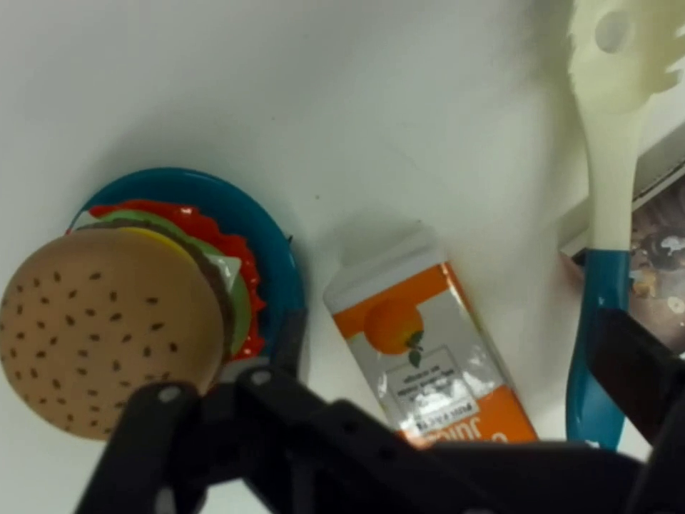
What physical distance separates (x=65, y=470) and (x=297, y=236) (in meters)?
0.149

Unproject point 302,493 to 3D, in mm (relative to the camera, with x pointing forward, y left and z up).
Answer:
(98, 7, -44)

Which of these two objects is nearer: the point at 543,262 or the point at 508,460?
the point at 508,460

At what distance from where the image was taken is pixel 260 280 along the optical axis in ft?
0.620

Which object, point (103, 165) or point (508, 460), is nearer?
point (508, 460)

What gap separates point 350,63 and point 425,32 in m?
0.027

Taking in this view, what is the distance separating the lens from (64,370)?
142 millimetres

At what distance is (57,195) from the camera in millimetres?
207

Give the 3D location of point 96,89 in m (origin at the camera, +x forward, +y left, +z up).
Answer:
(0.197, 0.092, 0.063)

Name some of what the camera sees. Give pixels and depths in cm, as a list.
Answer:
- pasta server (604, 285): 16.0 cm
- toy burger (110, 329): 14.0 cm
- blue dish (270, 265): 18.8 cm
- orange juice carton (423, 357): 17.6 cm

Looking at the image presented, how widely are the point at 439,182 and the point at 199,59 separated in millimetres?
97

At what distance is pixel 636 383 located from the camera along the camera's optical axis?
0.133 m

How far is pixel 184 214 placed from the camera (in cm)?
17.8

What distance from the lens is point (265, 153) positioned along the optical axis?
193 mm

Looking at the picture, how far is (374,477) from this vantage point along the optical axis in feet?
0.264

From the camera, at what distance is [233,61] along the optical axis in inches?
7.41

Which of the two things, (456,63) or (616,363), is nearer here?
(616,363)

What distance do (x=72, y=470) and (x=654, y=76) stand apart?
0.271 m
